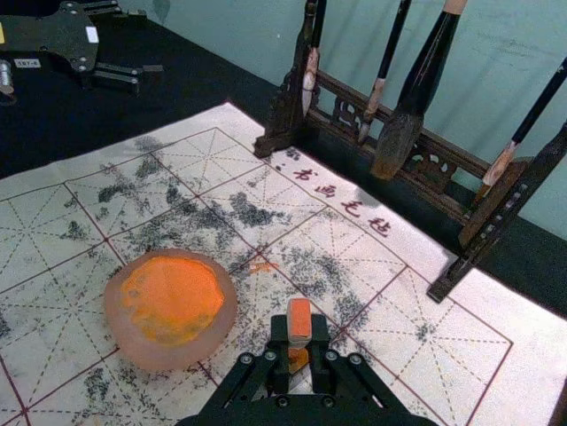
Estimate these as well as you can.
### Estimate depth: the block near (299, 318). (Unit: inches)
6.0 in

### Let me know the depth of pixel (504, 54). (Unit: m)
0.342 m

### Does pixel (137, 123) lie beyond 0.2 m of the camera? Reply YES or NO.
YES

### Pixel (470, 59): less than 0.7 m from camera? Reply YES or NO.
YES

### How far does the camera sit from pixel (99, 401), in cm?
22.5 cm

